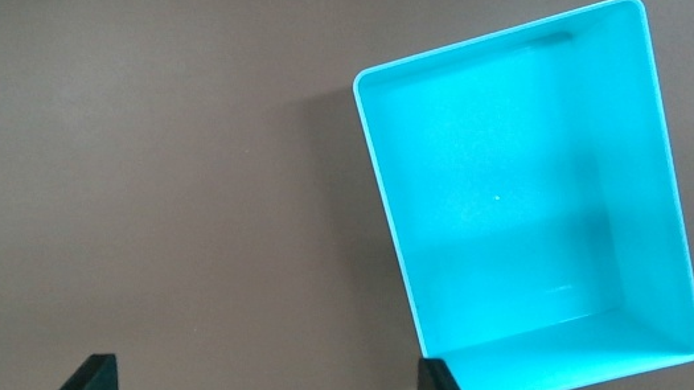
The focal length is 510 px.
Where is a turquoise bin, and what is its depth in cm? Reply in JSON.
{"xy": [518, 144], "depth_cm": 52.2}
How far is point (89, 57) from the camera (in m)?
0.52
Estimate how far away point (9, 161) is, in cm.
54.0
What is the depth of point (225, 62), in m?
0.52
